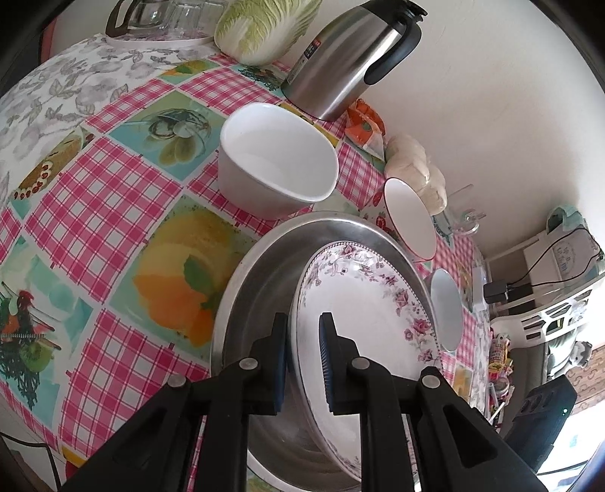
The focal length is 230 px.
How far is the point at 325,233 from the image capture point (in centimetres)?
17.8

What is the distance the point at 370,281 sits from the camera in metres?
0.200

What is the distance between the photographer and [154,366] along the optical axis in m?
0.130

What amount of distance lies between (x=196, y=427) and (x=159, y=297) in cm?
11.7

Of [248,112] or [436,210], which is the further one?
[436,210]

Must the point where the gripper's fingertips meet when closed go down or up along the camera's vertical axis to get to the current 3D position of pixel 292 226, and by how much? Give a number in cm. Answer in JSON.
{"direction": "up", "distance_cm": 5.8}

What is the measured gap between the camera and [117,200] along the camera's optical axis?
0.148m

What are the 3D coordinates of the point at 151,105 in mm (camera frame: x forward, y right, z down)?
(188, -180, -185)

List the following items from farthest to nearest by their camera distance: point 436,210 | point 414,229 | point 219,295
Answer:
point 436,210 > point 414,229 > point 219,295

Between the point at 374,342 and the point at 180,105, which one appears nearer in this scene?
the point at 374,342

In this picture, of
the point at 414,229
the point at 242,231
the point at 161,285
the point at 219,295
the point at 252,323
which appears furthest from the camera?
the point at 414,229

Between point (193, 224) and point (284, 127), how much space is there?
135mm

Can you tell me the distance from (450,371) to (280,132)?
455 mm

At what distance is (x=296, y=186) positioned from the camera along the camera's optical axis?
0.784 ft

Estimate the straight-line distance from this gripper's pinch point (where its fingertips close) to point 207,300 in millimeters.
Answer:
83

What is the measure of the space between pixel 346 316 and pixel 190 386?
13.1cm

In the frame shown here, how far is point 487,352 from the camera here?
1.507ft

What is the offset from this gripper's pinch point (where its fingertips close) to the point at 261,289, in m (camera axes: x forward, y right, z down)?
(0.003, -0.023, -0.018)

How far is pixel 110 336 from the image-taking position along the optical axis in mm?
118

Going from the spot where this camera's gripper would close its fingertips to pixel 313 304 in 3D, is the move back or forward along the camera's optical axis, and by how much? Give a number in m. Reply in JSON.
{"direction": "forward", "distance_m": 0.020}

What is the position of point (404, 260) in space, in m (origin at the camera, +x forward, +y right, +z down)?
(0.224, 0.106, 0.000)

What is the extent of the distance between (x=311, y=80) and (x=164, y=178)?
0.277 meters

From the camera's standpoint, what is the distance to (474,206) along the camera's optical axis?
384 millimetres

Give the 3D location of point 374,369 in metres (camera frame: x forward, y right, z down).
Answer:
(0.075, 0.026, 0.040)

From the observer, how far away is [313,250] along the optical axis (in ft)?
0.550

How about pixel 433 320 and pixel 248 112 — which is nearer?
pixel 248 112

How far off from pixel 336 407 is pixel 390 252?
0.586ft
